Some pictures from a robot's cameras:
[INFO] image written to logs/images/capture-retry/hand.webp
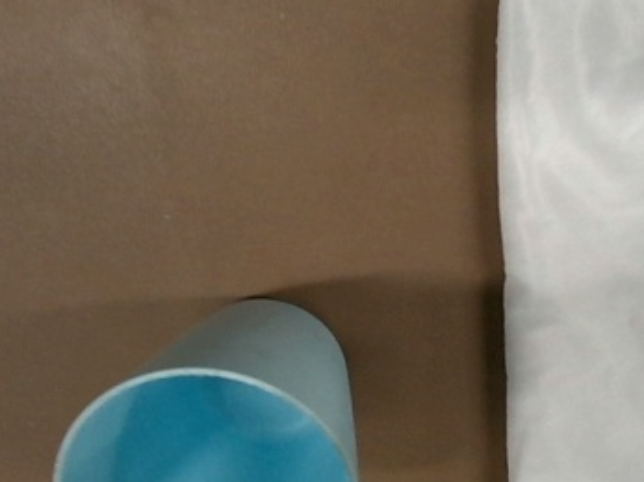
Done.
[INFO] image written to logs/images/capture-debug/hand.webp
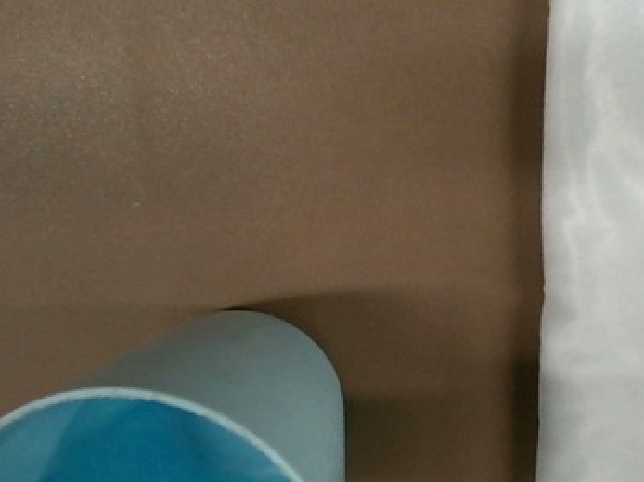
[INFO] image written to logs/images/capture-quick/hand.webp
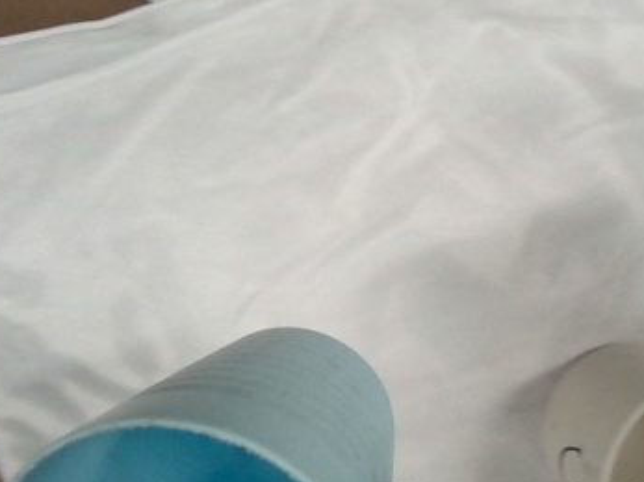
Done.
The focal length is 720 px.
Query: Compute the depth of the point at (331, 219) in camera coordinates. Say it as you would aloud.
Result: Thirty-four centimetres
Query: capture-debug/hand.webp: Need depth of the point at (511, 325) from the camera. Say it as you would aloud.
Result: Twenty centimetres
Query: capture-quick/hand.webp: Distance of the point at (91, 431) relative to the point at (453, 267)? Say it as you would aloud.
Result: Twenty-three centimetres
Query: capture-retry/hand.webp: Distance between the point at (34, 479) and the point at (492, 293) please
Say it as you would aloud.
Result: Nineteen centimetres
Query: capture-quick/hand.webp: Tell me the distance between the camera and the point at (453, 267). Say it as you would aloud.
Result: Thirty-four centimetres
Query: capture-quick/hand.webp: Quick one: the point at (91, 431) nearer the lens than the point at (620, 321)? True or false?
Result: True
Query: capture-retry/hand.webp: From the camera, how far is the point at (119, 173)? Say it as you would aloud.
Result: Twenty-five centimetres
